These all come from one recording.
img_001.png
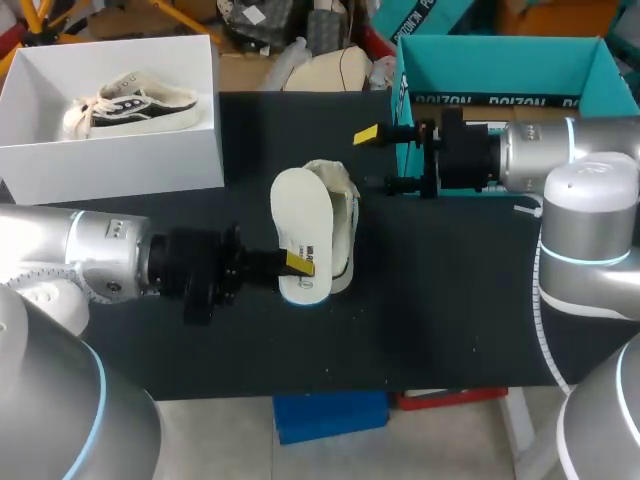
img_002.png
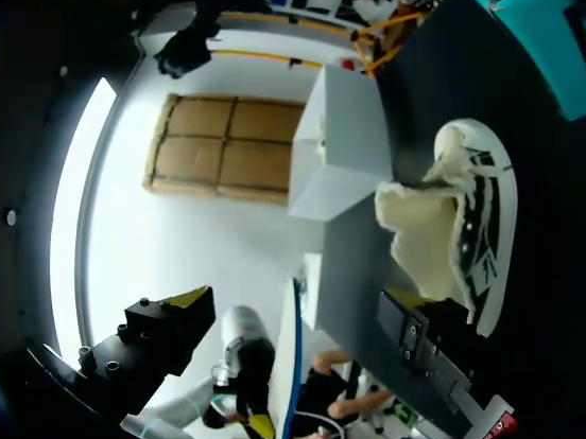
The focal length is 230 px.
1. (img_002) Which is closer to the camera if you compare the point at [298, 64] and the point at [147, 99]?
The point at [298, 64].
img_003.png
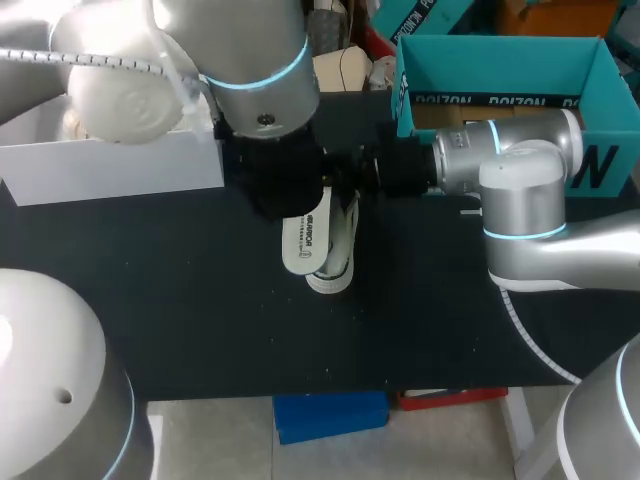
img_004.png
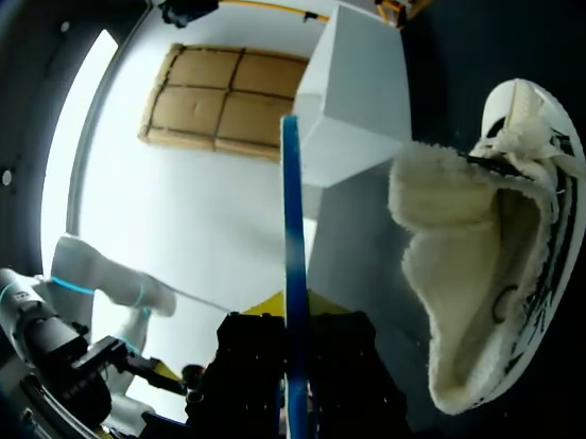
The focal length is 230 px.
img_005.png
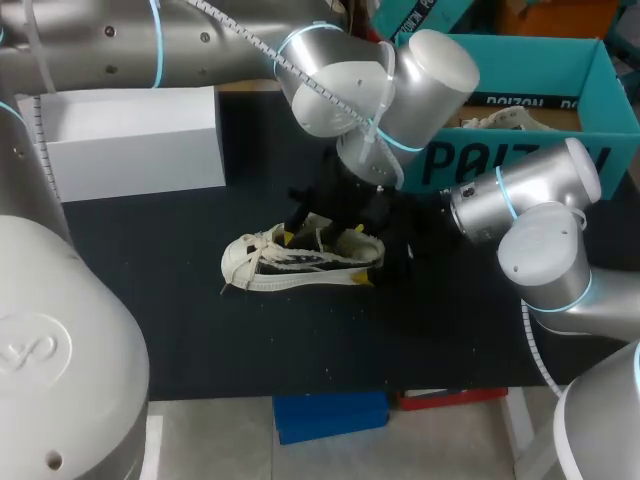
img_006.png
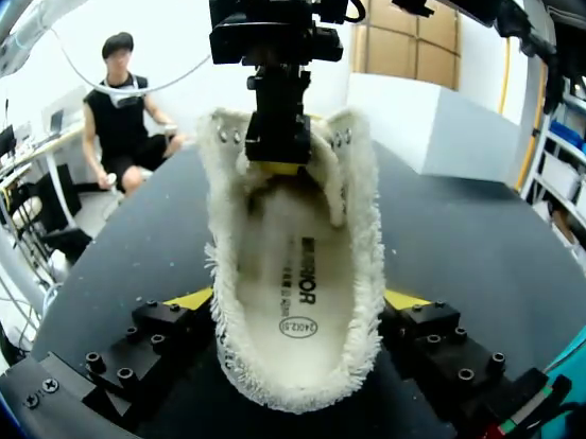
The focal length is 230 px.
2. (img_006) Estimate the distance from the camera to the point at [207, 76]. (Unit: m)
1.22 meters.
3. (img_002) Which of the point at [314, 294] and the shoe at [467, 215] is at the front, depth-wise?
The shoe at [467, 215].
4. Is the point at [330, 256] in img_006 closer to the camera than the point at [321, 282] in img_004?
Yes.
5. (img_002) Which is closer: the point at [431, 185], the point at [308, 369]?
The point at [431, 185].
